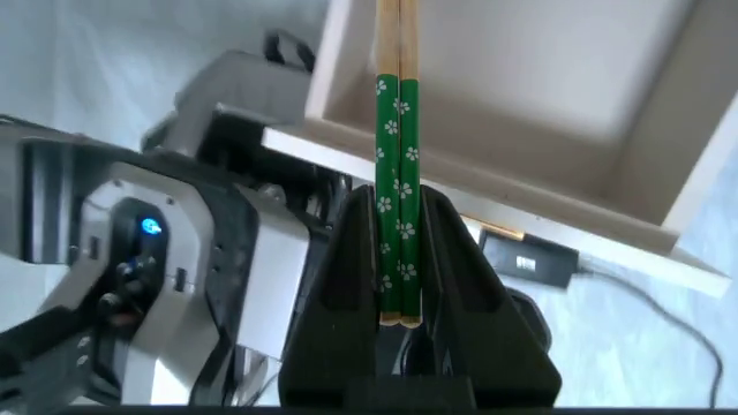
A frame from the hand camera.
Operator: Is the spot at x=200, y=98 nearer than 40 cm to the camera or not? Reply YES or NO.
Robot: NO.
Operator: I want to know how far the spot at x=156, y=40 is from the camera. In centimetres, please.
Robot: Depth: 89.1 cm.
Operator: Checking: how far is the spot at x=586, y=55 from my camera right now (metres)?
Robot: About 0.392 m from the camera.
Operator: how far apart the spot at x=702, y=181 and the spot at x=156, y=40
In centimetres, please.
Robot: 104.2 cm
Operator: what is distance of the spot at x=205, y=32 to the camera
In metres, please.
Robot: Close to 0.860 m.
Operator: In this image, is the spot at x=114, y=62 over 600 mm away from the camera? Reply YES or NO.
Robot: YES.
